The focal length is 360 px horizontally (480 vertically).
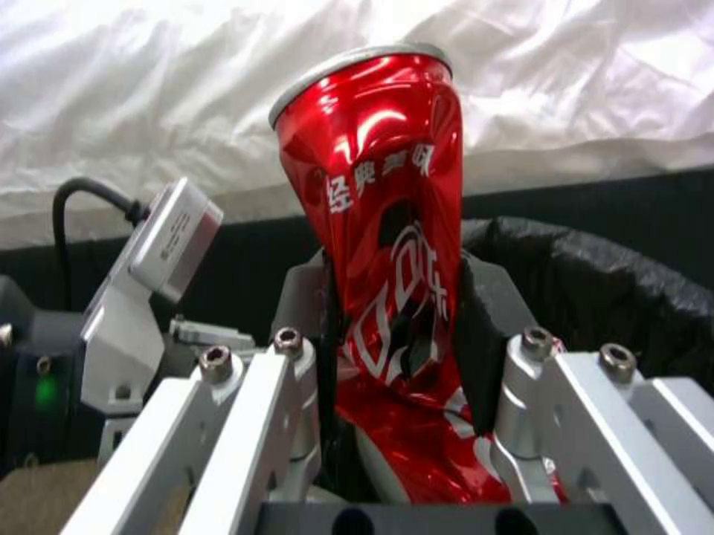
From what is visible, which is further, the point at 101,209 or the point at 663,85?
the point at 101,209

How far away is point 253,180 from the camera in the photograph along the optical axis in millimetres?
387

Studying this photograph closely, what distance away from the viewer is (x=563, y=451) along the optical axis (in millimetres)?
74

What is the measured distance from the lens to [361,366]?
124mm

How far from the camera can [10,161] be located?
1.314 ft

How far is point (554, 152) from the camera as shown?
0.374 meters

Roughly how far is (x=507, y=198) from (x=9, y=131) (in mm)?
556

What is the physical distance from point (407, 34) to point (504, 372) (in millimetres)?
308

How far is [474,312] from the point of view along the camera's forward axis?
10.2 cm

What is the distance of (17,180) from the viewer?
40.8cm

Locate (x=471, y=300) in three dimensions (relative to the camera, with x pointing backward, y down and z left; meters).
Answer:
(-0.104, 0.007, -0.032)

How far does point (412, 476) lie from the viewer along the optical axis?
12.9 cm

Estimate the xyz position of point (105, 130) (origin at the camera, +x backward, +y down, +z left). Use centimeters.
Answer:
(-39.0, -11.1, 27.6)

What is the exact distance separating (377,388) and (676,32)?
1.269ft

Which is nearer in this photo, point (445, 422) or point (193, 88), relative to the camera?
point (445, 422)

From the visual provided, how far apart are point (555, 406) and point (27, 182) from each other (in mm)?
543

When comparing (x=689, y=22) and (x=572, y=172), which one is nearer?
(x=689, y=22)

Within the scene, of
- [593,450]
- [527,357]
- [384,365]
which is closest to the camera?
[593,450]

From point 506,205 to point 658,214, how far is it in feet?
0.631

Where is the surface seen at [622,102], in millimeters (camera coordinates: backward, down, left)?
(-347, -118, -252)

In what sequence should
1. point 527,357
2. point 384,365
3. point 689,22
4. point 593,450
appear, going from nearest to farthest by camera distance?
point 593,450 < point 527,357 < point 384,365 < point 689,22

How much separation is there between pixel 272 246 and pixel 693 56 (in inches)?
17.04

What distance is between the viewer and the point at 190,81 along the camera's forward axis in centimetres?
36.7
